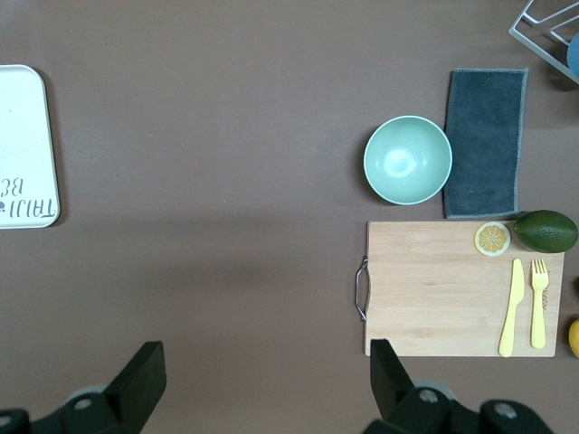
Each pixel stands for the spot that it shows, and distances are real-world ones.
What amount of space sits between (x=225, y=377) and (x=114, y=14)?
2.102 feet

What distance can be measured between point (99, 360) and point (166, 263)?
224 mm

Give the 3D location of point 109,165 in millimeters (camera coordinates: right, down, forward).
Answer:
(-306, -89, 587)

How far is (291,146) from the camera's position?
577mm

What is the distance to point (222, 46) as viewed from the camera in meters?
0.559

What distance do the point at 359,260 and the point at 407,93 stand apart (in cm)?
28.6

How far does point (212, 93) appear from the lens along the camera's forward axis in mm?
569

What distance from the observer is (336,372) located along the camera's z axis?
0.623 meters

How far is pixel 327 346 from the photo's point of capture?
61.8cm

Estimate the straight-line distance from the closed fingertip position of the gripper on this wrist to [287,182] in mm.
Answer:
438

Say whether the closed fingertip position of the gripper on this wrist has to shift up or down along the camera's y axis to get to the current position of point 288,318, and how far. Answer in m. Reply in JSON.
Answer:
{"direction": "down", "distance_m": 0.116}

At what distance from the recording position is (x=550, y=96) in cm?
56.0

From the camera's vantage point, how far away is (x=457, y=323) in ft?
1.962

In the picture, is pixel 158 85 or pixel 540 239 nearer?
pixel 540 239

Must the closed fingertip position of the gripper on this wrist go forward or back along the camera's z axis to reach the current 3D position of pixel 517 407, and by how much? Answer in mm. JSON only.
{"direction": "back", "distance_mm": 69}

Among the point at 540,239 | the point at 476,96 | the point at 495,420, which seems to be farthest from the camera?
the point at 476,96

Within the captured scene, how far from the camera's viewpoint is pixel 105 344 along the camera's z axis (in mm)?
626

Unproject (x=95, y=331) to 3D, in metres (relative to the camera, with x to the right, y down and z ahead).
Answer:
(-0.352, 0.203, 0.623)

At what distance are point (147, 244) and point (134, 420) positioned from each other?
1.711 ft

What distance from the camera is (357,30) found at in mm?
553

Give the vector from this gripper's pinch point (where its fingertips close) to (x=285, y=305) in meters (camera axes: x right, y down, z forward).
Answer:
(0.000, 0.092, 0.447)

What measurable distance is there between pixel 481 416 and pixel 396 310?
0.525 m

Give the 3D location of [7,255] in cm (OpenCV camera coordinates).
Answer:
(-49.8, 6.5, 60.8)

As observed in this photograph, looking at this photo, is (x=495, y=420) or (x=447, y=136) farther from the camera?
(x=447, y=136)

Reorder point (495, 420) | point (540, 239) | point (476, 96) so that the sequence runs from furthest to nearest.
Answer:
point (476, 96)
point (540, 239)
point (495, 420)

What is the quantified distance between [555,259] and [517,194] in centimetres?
12.9
